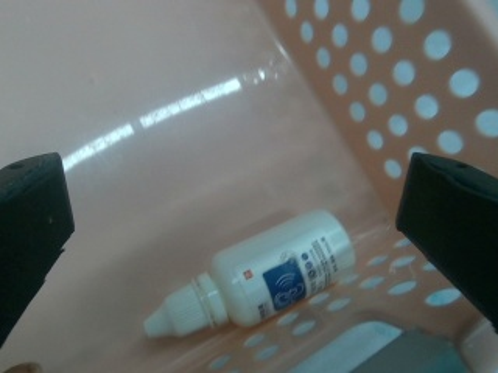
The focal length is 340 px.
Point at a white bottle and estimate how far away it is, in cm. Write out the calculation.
Location: (276, 268)
Edge pixels: (146, 333), (346, 233)
Apparent span = √((346 - 146)² + (333 - 233)²) = 224 px
Real span ≈ 8.5 cm
Distance from the camera = focal length · real span / apparent span = 340 · 8.5 / 224 = 12.9 cm
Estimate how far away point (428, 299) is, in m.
0.095
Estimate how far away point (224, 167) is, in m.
0.160
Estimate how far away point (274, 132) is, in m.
0.167
